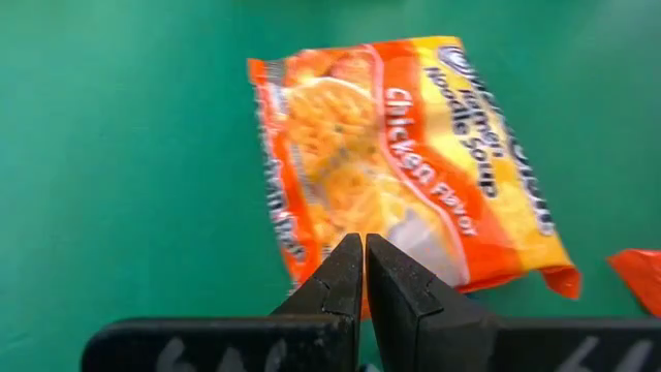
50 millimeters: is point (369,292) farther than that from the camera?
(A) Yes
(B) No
A
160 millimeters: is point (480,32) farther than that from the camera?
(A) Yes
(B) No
A
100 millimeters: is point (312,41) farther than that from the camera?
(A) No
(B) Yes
B
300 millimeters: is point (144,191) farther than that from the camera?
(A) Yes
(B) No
B
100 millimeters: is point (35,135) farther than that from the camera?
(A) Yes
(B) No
A
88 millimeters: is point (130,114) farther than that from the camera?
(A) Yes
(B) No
A
